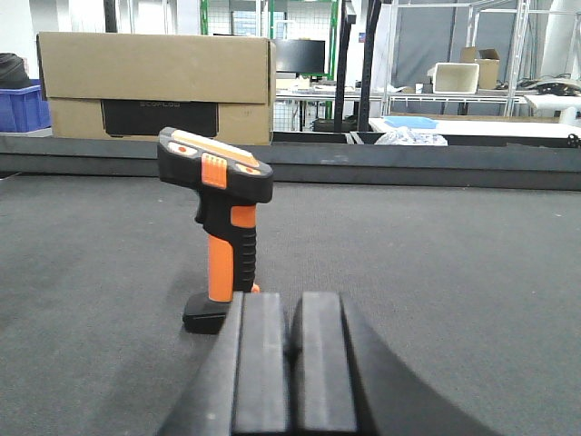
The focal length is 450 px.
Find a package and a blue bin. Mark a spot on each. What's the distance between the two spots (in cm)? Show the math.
Package: at (115, 85), depth ≈ 98.8 cm
Blue bin: at (24, 113), depth ≈ 179.8 cm
Gap across the image ≈ 67.5 cm
Depth gap = 179.8 - 98.8 = 81.0 cm
Total distance = √(gap across the image² + depth gap²) = √(67.5² + 81.0²) = 105.4 cm
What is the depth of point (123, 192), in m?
0.895
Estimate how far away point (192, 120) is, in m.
1.011
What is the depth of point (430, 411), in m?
0.071
